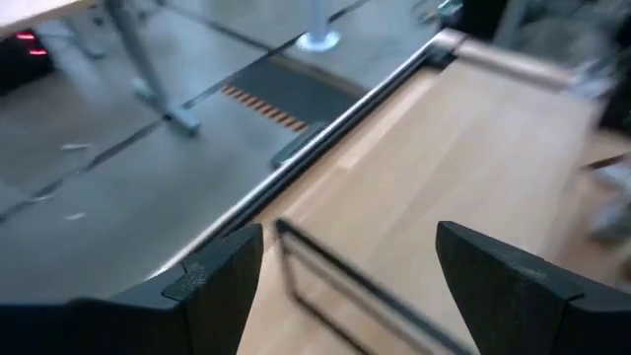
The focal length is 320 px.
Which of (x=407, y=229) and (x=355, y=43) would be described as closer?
(x=407, y=229)

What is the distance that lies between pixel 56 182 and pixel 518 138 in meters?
2.041

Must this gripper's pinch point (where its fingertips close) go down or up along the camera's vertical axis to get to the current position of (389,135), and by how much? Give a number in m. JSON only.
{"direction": "up", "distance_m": 0.073}

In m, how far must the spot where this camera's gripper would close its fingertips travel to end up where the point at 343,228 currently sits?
0.204

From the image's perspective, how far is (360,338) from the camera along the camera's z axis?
0.381 m

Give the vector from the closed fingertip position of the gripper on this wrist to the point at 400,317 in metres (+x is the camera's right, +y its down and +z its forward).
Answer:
(0.051, 0.082, 0.125)

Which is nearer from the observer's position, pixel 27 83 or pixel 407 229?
pixel 407 229

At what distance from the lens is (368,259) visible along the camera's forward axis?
290 mm

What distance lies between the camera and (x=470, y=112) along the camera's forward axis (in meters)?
0.410

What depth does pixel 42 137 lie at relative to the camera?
1.877 meters

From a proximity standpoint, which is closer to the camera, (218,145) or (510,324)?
(510,324)

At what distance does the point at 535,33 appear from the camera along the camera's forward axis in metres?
2.157

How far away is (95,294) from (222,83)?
1.434m

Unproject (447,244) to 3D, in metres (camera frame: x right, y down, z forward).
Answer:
(0.040, 0.020, 0.098)

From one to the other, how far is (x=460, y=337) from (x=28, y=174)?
7.270ft

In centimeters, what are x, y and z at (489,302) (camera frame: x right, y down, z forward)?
(4.2, 3.0, 7.8)

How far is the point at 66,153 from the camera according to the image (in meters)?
1.780

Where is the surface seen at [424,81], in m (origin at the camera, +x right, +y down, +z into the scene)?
(0.237, -0.219, 0.705)

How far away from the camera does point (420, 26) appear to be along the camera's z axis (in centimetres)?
251.0

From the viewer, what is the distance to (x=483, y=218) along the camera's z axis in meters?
0.311

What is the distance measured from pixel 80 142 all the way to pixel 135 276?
1.028m

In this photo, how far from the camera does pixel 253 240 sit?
0.094 metres

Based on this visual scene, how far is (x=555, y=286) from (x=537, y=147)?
0.376m

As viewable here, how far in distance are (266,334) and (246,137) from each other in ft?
4.906

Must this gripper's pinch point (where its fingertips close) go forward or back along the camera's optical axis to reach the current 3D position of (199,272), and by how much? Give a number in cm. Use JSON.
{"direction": "back", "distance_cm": 4.1}

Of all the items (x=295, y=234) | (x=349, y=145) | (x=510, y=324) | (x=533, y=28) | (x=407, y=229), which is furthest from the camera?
(x=533, y=28)

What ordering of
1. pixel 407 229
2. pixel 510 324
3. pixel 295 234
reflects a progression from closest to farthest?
pixel 510 324 < pixel 295 234 < pixel 407 229
